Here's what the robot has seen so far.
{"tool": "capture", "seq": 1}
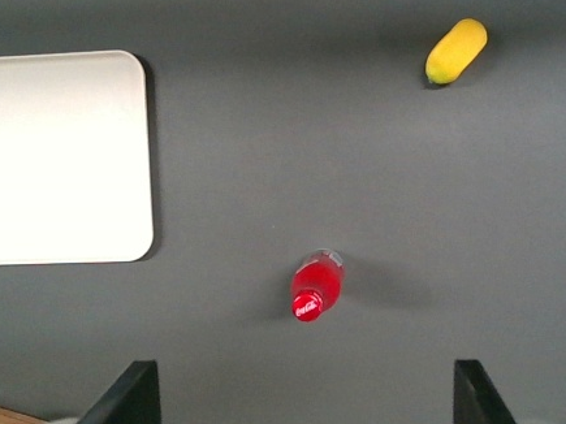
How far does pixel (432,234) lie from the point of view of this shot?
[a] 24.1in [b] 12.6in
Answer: a
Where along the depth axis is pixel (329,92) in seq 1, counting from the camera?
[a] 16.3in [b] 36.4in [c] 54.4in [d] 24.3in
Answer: d
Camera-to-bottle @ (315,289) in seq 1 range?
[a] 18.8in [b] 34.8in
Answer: a
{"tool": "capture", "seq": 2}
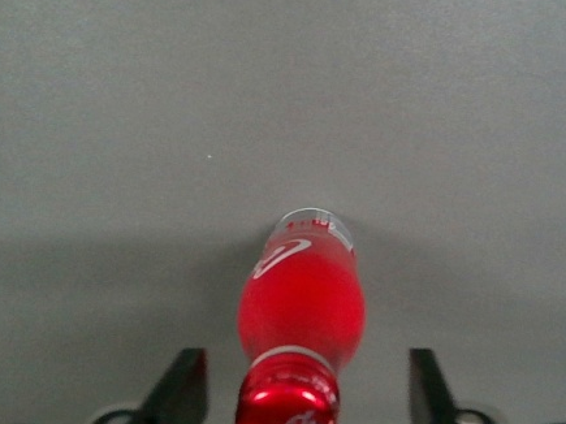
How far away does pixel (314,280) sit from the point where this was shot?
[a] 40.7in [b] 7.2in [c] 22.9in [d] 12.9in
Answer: b
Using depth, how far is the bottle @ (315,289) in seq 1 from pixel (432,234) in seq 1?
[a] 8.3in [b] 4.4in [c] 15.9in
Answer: a
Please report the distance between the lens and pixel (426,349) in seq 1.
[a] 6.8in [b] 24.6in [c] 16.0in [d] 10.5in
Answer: b
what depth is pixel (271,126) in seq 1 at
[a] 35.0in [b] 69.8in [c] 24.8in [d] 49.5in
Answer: c
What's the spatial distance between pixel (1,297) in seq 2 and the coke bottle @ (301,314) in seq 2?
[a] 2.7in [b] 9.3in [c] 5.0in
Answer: b
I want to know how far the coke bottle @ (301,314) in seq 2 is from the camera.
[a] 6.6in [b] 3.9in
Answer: a
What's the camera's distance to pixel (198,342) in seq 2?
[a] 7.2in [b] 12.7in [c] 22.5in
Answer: b
